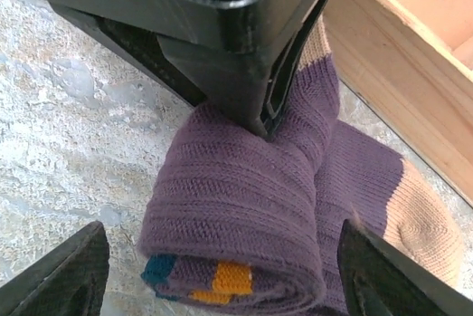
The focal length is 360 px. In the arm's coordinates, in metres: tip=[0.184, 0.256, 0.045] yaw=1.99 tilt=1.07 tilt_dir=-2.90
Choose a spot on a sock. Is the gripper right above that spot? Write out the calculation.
Sock: at (247, 212)
Going straight down, the gripper lands at: (223, 240)
Gap right in the image ~ 0.002 m
Gap up in the image ~ 0.005 m
Image right, in the arm's axes = (cos(yaw), sin(yaw)) = (cos(1.99), sin(1.99)) = (-0.407, 0.913)
Image up, in the arm's axes = (-sin(yaw), cos(yaw)) = (-0.913, -0.407)
Move = gap right * image right + gap up * image up = 0.002 * (-0.407, 0.913) + 0.005 * (-0.913, -0.407) = (-0.005, 0.000) m
New position = tip + move = (0.184, 0.256) + (-0.005, 0.000) = (0.179, 0.256) m
Distance to move = sqrt((-0.005)**2 + 0.000**2) = 0.005 m
Lined up (within 0.02 m)? 0.005 < 0.02, so yes
